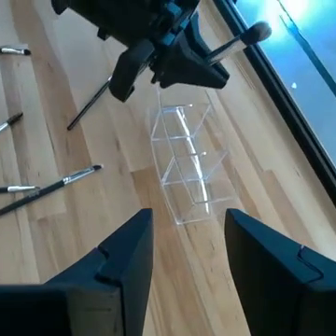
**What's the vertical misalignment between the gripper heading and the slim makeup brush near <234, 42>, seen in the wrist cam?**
2.7 inches up

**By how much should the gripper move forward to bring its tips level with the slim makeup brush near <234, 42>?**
9.0 inches

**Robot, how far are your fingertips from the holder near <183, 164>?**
12.3 inches

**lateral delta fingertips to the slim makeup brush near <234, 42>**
2.3 inches to the right

